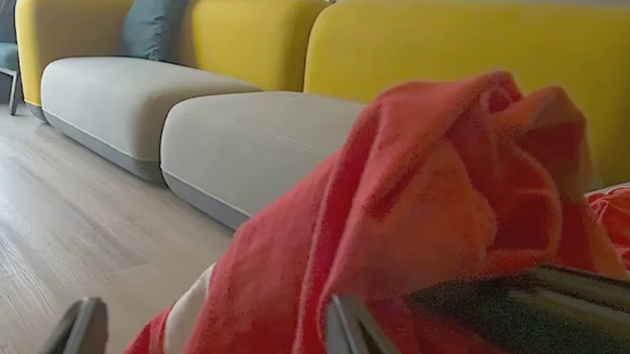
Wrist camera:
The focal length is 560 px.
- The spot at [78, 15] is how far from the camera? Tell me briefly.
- The spot at [78, 15] sits 258.1 cm from the camera.
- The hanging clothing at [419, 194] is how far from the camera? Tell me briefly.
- The hanging clothing at [419, 194] sits 11.7 cm from the camera.
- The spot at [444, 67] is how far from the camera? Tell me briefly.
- The spot at [444, 67] sits 155.1 cm from the camera.
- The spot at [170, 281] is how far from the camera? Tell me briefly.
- The spot at [170, 281] sits 124.7 cm from the camera.
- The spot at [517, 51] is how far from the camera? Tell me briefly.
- The spot at [517, 51] sits 141.1 cm from the camera.
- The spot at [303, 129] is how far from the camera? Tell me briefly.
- The spot at [303, 129] sits 132.2 cm from the camera.
